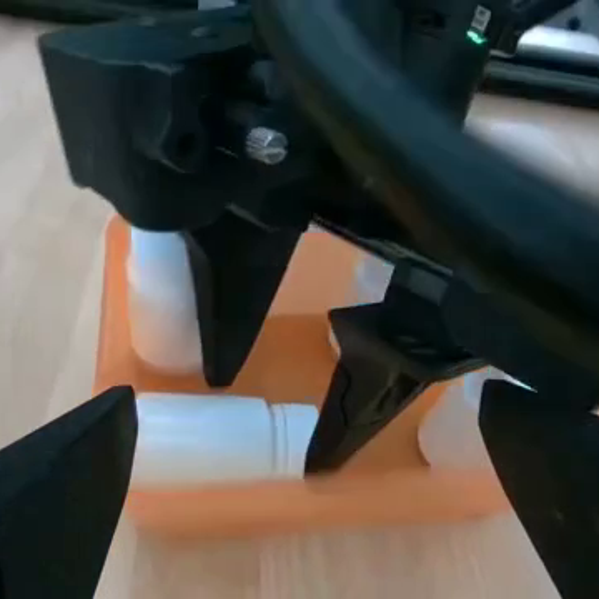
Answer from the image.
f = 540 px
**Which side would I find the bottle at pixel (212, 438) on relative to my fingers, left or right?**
left

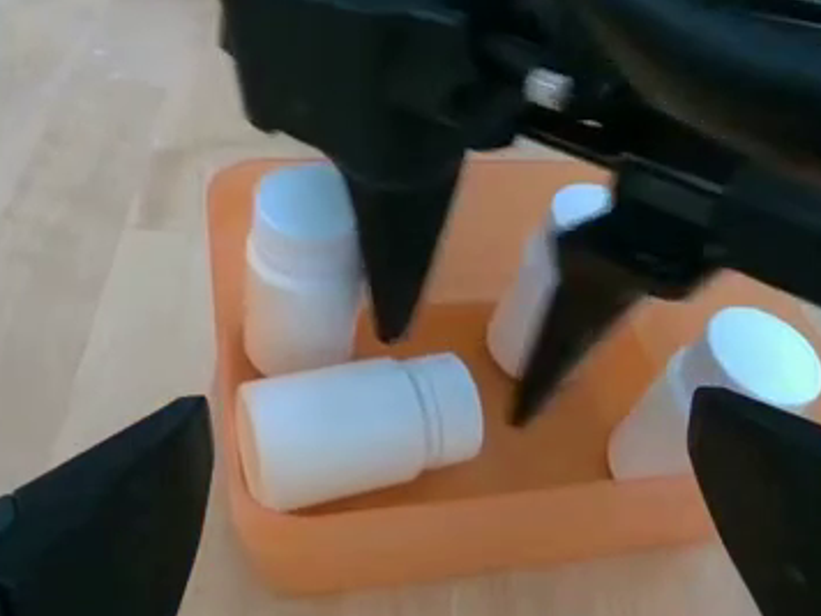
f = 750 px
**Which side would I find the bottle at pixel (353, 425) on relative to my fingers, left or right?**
left

